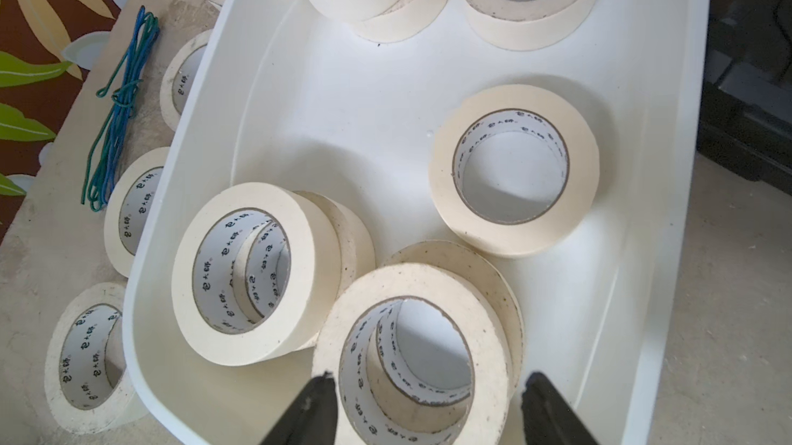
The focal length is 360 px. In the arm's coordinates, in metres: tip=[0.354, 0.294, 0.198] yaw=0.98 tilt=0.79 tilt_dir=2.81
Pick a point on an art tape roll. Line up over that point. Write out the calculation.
Art tape roll: at (521, 20)
Spot straight below the gripper: (477, 350)
Offset right in the image: about 0.037 m
Offset up in the image: about 0.218 m
Image right, in the arm's axes = (cos(yaw), sin(yaw)) = (cos(0.98), sin(0.98)) = (0.557, 0.830)
Image up, in the arm's axes = (-sin(yaw), cos(yaw)) = (-0.830, 0.557)
Move = offset right * image right + offset up * image up = 0.037 * (0.557, 0.830) + 0.218 * (-0.830, 0.557) = (-0.160, 0.152) m
Goal = tip + move = (0.354, 0.294) + (-0.160, 0.152) = (0.194, 0.446) m
Length of the move = sqrt((-0.160)^2 + 0.152^2) = 0.221 m
Lined up already (within 0.02 m)? 0.221 >= 0.02, so no
